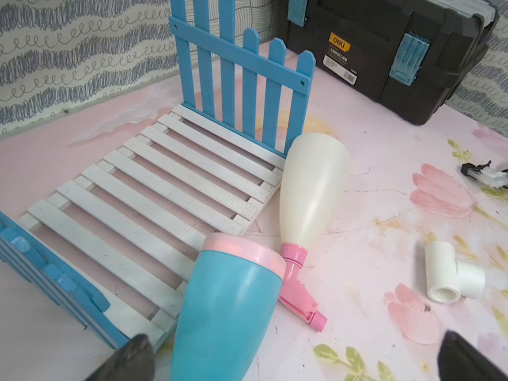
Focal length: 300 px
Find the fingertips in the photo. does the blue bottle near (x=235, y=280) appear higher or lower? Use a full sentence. The blue bottle near (x=235, y=280) is higher in the photo.
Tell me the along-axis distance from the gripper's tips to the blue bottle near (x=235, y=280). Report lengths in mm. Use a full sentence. The forward offset of the blue bottle near (x=235, y=280) from the gripper's fingertips along the approach axis is 123mm.
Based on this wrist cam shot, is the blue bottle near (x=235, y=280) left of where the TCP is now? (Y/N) Y
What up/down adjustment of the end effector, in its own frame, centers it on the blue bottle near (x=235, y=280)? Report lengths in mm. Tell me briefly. The gripper should go 92mm down.
